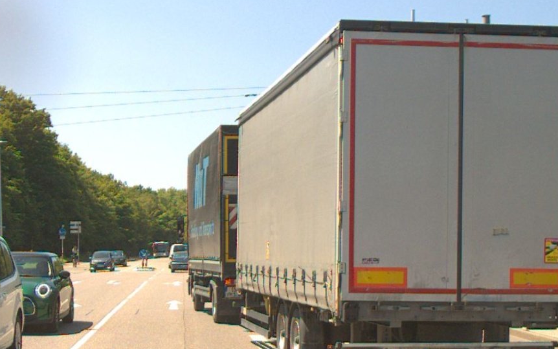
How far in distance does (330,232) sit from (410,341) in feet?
6.71

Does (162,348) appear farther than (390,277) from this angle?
Yes

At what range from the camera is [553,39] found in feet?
35.5

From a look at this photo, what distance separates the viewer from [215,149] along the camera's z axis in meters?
21.0

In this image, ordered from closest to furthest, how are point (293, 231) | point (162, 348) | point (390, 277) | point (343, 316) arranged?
point (390, 277) < point (343, 316) < point (293, 231) < point (162, 348)

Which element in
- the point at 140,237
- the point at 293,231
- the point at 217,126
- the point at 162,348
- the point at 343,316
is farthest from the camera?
the point at 140,237

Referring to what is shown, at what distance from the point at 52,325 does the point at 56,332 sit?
0.17 meters

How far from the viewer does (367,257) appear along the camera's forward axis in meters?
10.4

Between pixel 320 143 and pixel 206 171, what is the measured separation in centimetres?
1087

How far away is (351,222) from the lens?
10.4 m

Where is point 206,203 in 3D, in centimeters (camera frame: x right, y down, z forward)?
(-153, 59, 2213)

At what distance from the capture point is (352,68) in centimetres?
1042

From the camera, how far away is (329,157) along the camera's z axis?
11.3 metres

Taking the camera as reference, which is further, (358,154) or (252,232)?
(252,232)

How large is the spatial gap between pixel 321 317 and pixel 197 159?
1197 centimetres

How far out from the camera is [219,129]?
19.6 metres

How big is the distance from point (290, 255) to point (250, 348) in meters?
3.34

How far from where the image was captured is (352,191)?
10.4 metres

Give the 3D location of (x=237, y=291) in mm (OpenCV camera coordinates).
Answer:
(-784, 2085, 19540)

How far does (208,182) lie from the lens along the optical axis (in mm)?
21960

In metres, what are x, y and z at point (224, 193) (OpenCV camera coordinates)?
(-1.01, 0.35, 19.50)

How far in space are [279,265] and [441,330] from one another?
8.93 feet
